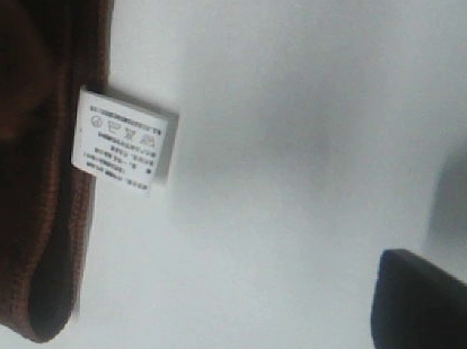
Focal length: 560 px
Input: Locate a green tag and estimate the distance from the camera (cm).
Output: Not in the image.
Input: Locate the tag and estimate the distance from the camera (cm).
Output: x=125, y=137, 17 cm
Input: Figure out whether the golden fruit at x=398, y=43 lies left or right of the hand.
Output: No golden fruit visible.
